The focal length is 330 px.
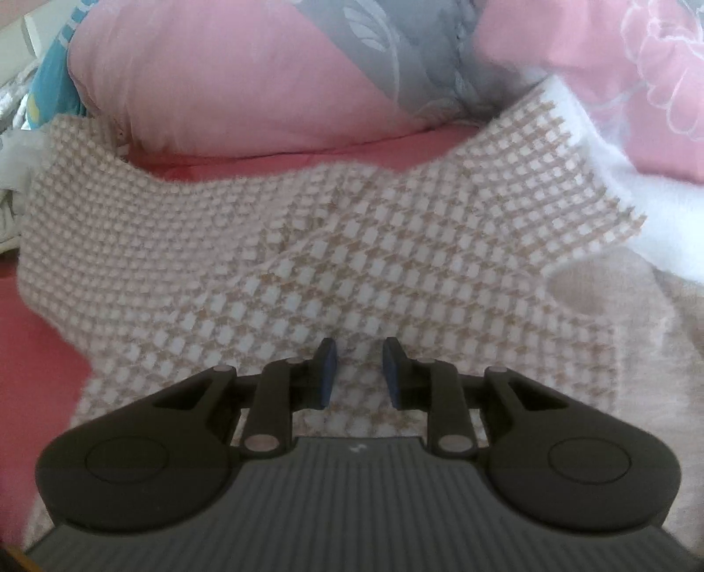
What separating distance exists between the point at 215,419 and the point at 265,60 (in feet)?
0.674

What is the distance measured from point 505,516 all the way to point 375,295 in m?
0.121

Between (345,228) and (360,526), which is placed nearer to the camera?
(360,526)

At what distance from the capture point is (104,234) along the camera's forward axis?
0.592 feet

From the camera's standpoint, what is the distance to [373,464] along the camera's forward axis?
0.054 metres

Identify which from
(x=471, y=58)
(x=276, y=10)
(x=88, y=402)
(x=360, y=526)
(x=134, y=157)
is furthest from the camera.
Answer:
(x=134, y=157)

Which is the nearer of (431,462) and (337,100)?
(431,462)

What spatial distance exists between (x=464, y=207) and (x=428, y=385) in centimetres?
11.5

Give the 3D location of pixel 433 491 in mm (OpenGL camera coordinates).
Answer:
(13, -36, -46)

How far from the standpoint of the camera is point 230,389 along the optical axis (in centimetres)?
8.4

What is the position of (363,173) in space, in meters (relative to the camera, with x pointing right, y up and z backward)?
(0.004, 0.062, -0.193)

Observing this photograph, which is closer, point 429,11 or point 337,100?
point 429,11

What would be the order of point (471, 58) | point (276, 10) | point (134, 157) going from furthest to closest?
point (134, 157)
point (471, 58)
point (276, 10)

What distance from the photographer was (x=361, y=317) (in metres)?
0.149

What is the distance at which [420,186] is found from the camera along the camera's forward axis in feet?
0.598

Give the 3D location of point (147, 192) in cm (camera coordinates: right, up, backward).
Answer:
(-16.0, 6.4, -20.9)

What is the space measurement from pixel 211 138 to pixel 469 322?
0.719ft

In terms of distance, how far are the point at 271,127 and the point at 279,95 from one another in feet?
0.085

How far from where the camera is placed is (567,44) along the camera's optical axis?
11.3 centimetres

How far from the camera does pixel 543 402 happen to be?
0.232 ft

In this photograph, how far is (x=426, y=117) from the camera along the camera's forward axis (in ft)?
0.748

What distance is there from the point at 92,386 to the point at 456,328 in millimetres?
177

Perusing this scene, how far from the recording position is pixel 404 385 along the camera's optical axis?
9.6 cm
